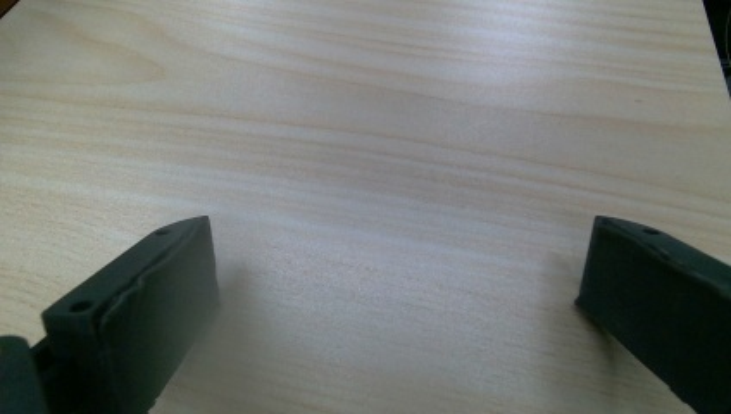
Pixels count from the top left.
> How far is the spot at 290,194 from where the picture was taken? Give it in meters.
0.111 m
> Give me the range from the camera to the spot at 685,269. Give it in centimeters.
6.2 cm
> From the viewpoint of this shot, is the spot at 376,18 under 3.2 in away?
no
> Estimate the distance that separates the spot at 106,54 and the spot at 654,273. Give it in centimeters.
17.8 cm
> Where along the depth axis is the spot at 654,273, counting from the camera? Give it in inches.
2.6 in
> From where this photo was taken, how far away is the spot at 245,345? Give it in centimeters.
9.3 cm
